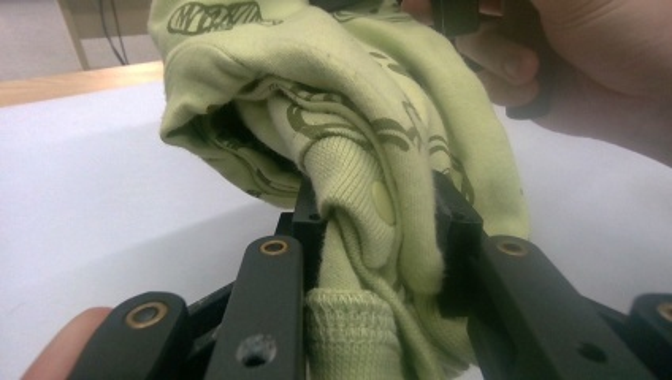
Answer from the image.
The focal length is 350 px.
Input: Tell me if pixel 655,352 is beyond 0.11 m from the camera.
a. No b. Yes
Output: a
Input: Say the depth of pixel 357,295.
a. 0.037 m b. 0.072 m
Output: b
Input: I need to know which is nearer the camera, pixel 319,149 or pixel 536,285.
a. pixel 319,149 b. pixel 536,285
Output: b
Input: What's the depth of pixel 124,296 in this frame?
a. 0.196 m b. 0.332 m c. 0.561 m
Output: a
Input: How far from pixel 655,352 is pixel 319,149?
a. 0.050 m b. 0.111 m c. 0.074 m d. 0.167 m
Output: c
